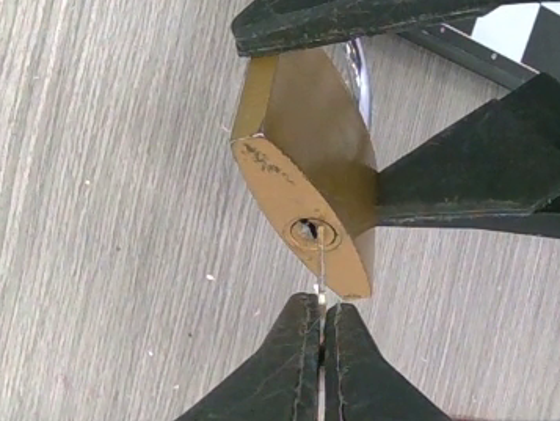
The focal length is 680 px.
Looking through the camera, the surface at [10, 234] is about 33.1 centimeters away.
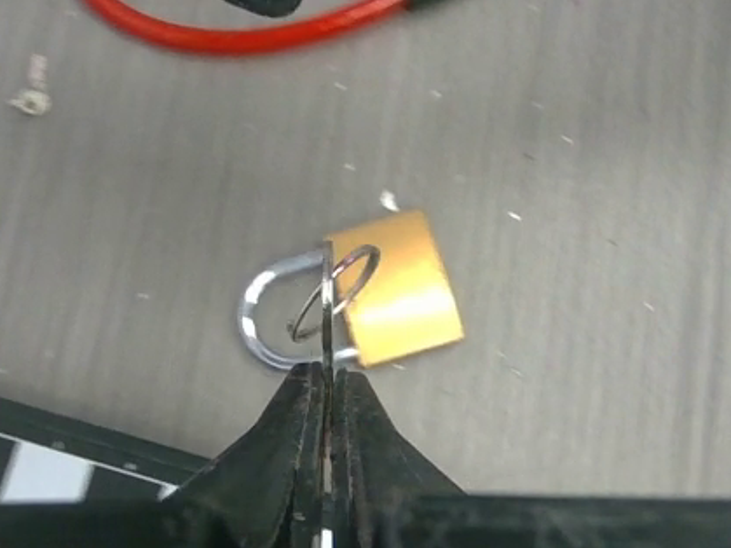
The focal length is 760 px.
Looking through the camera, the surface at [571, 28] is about 40.4 centimeters away.
